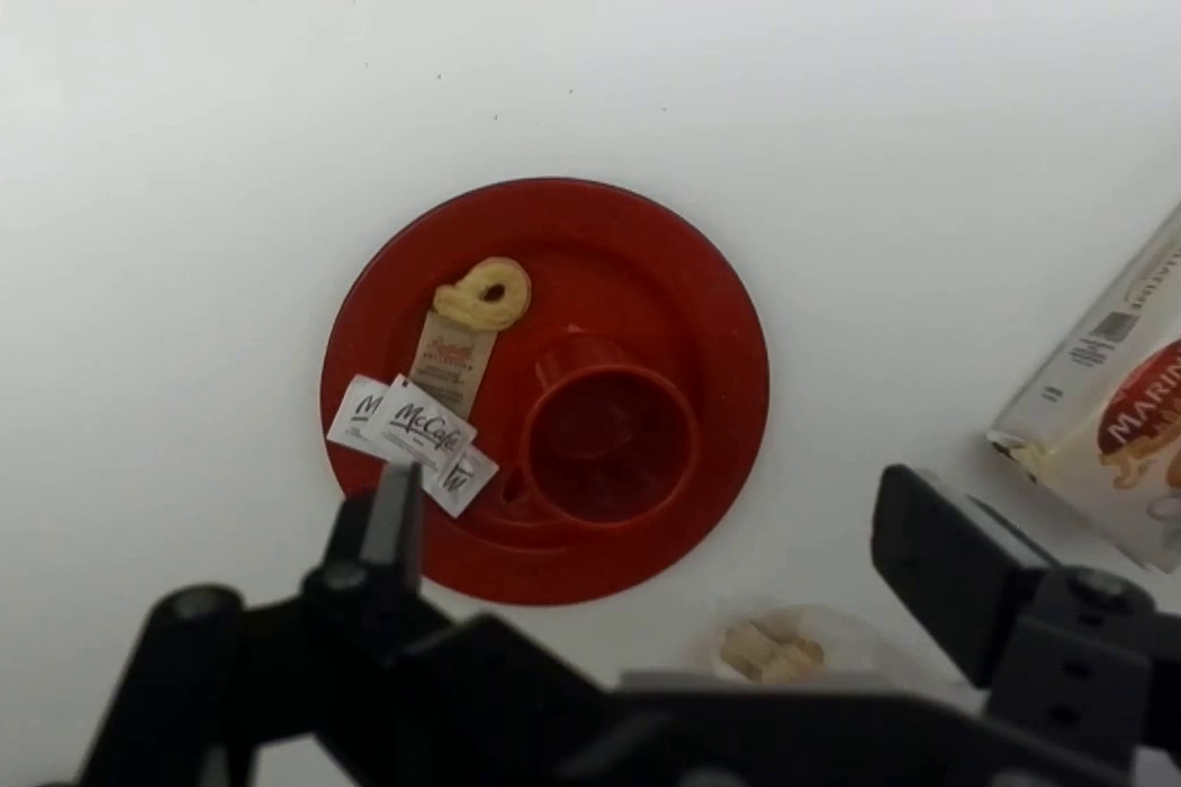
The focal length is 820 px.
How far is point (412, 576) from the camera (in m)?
0.131
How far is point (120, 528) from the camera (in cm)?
52.0
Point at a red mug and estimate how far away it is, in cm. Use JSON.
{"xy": [612, 450], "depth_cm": 49.2}
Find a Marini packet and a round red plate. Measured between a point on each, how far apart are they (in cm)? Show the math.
Marini packet: pixel (1159, 450), depth ~ 43.9 cm
Round red plate: pixel (723, 338), depth ~ 46.6 cm
Difference in the image plane ~ 23.2 cm
Depth difference = 46.6 - 43.9 = 2.7 cm
Straight-line distance = sqrt(difference in the image plane**2 + depth difference**2) = sqrt(23.2**2 + 2.7**2) = 23.4 cm
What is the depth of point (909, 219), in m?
0.466
